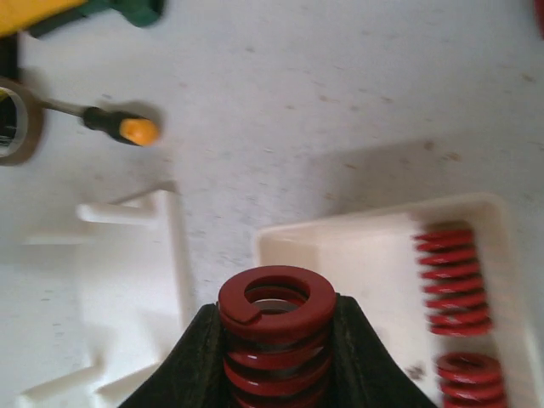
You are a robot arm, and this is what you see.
Distance between the spring tray located at [340, 254] and pixel [313, 26] please
Measure in cm. A rough figure will do. Answer: I'd say 16 cm.
Determine the distance from pixel [172, 168] to the large red spring located at [276, 297]. Measure in cm. A rough figure will do. Answer: About 21 cm.
Figure out whether pixel [248, 205] or the large red spring located at [276, 297] is nearer the camera. Answer: The large red spring located at [276, 297] is closer.
What depth does the camera see the spring tray located at [340, 254] at? Measure in cm. A rough figure will do. Answer: About 21 cm.
depth of pixel [313, 26]
Measure in cm. A rough figure will do. Answer: I'd estimate 24 cm.
At what distance from the camera does pixel [347, 379] appear? Measure in cm. A rough figure will do. Answer: About 7 cm from the camera.
